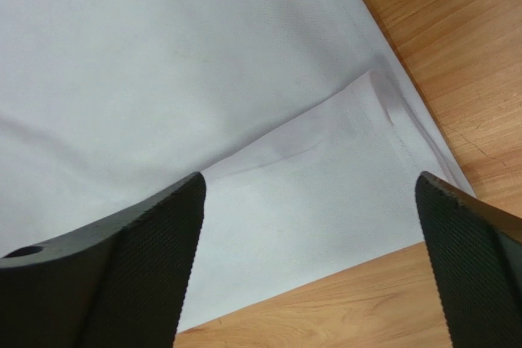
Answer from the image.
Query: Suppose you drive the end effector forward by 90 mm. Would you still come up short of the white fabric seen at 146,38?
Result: yes
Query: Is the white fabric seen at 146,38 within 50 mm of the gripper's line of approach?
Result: no
